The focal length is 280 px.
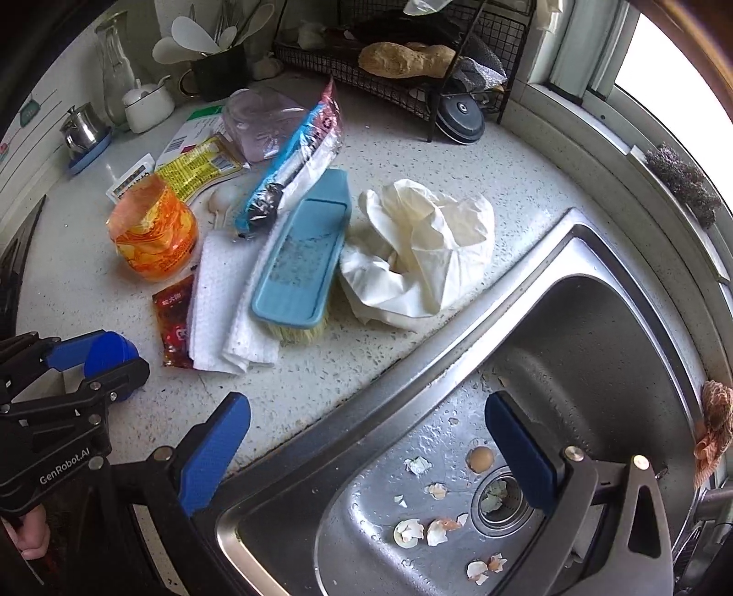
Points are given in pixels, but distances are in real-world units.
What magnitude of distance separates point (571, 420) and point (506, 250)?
238 mm

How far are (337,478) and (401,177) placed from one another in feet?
0.810

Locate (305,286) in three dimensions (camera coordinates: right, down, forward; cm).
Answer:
(-3.4, -1.5, 14.8)

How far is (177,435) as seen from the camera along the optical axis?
128mm

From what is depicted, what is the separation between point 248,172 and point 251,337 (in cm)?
18.4

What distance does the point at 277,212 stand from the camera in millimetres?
176

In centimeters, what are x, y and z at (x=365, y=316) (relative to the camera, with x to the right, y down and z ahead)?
(-0.1, 0.1, 16.2)

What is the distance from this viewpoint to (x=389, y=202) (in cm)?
15.9

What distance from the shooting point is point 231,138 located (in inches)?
8.85

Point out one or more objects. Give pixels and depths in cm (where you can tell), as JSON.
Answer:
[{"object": "sink", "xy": [596, 349], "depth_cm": 20.8}, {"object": "black wire rack", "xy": [432, 114]}, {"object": "blue scrub brush", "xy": [303, 262], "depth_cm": 15.5}]

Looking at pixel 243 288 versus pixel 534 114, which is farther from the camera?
pixel 534 114

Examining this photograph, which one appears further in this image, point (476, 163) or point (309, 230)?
point (476, 163)

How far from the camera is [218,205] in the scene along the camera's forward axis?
205 millimetres

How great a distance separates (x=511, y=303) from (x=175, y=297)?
0.798 ft

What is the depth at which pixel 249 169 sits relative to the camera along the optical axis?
23.1 cm

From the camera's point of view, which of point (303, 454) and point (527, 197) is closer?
point (303, 454)

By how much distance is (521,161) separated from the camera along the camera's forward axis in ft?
0.918

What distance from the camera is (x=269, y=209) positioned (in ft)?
0.556
